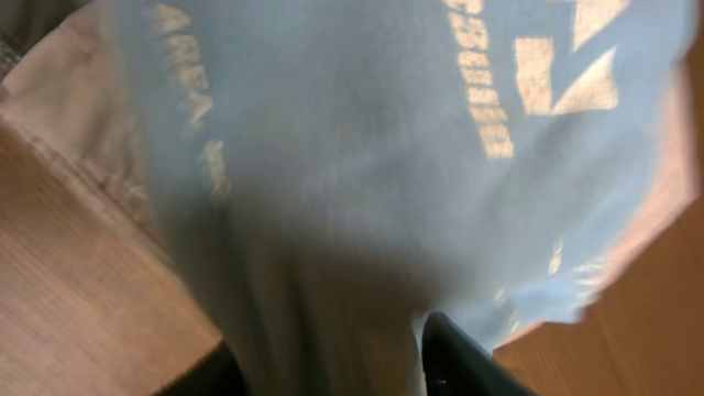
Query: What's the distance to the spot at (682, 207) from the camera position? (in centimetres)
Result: around 33.4 cm
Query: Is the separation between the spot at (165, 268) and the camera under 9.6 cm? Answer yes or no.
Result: no
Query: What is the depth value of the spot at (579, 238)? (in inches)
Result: around 12.1 in
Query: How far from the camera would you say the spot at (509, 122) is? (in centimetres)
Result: around 25.5 cm
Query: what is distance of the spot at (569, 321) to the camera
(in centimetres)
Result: around 31.3 cm
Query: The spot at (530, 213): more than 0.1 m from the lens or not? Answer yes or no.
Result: yes
